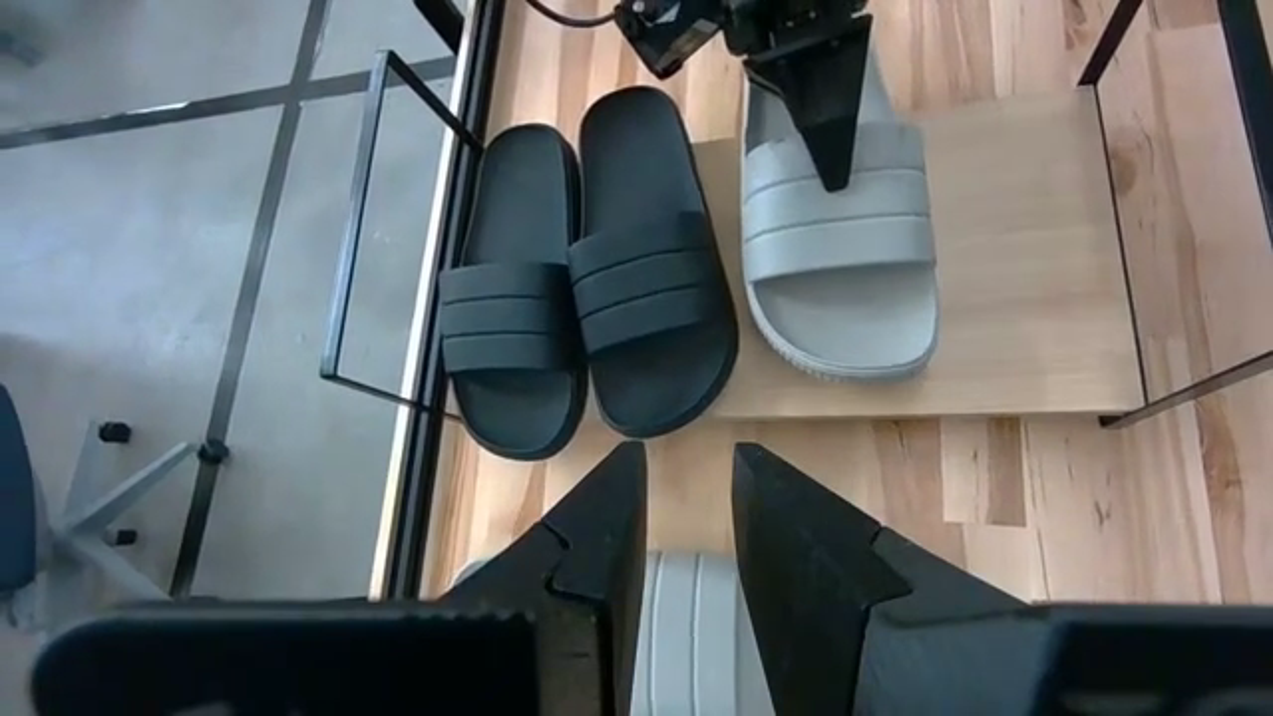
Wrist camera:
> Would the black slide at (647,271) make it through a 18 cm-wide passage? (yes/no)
yes
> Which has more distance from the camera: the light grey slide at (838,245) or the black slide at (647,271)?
the black slide
